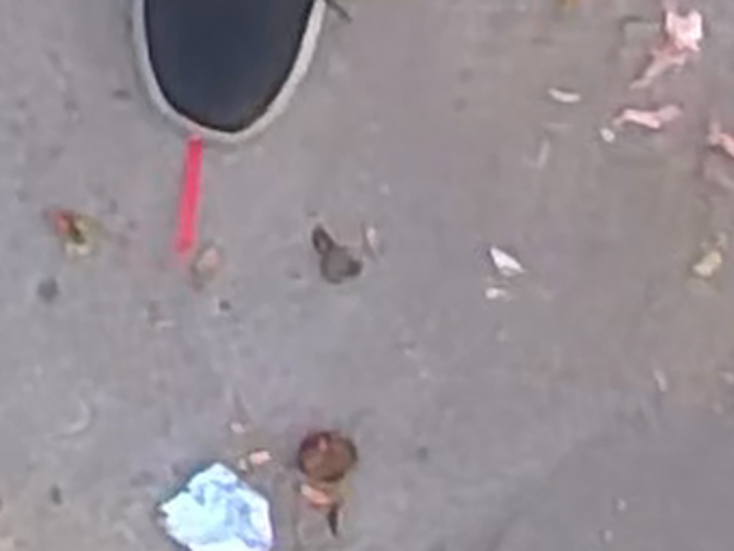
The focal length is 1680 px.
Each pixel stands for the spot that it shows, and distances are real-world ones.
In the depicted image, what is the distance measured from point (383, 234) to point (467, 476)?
0.137 metres

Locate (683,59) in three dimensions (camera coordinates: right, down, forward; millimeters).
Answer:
(173, -119, 985)

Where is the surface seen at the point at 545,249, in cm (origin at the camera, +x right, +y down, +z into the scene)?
(9.5, -1.3, 94.0)

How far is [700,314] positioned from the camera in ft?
3.077

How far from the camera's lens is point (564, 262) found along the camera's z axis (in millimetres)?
941

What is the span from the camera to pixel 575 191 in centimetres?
95.3

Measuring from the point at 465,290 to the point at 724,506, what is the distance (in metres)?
0.174

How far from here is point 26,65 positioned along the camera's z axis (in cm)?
92.4

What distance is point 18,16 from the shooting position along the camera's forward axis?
3.058 feet

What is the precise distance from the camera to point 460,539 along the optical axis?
880 millimetres

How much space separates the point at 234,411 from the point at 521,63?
0.860ft

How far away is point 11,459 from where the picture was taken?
33.78 inches

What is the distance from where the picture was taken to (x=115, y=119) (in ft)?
3.018

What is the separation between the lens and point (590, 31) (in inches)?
38.89

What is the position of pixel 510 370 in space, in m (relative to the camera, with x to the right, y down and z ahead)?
(0.075, 0.051, 0.913)
